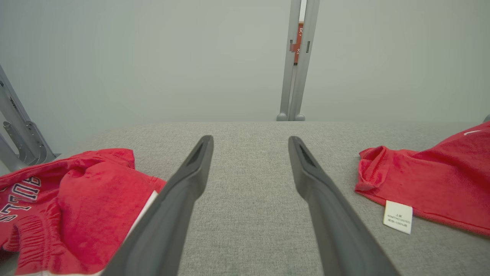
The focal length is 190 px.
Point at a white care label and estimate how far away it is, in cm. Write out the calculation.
Pixel: (399, 212)
Edge pixels: (384, 213), (411, 220)
Size in pixels = sqrt((411 - 384)**2 + (220 - 213)**2) = 28 px
True size ~ 2.8 cm
Distance from the camera = focal length * true size / size in pixels = 190 * 2.8 / 28 = 19.0 cm
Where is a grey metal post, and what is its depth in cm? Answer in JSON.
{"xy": [291, 41], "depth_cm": 60.8}
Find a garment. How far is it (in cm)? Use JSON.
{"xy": [74, 199], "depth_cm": 14.9}
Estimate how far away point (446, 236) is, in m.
0.182
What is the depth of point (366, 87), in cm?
67.6
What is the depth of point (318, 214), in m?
0.069
